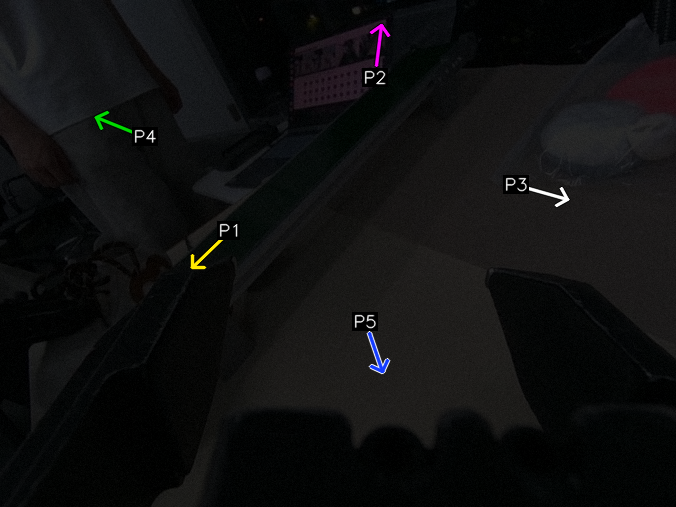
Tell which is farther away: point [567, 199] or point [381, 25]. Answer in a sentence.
Looking at point [567, 199] and point [381, 25], the one further back is point [381, 25].
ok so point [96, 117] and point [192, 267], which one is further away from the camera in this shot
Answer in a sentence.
Of point [96, 117] and point [192, 267], the one sitting further away is point [96, 117].
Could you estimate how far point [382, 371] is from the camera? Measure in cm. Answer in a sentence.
From where the picture was taken, point [382, 371] is about 30.6 centimeters away.
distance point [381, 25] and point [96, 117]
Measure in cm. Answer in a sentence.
Point [381, 25] and point [96, 117] are 65.1 centimeters apart.
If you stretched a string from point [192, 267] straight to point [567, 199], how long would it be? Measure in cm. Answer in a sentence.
In the real scene, point [192, 267] and point [567, 199] are separated by 37.3 centimeters, point to point.
